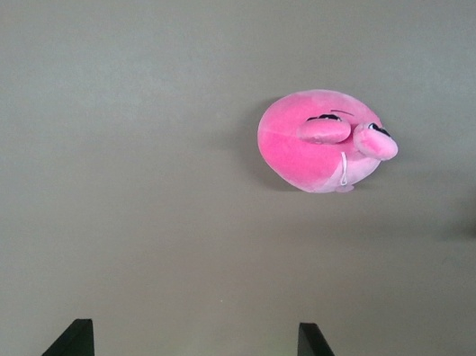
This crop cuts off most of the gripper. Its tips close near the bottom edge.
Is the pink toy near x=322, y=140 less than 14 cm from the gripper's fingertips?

No

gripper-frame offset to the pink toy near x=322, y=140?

Right by 13.8 cm, then up by 12.7 cm, then forward by 27.8 cm

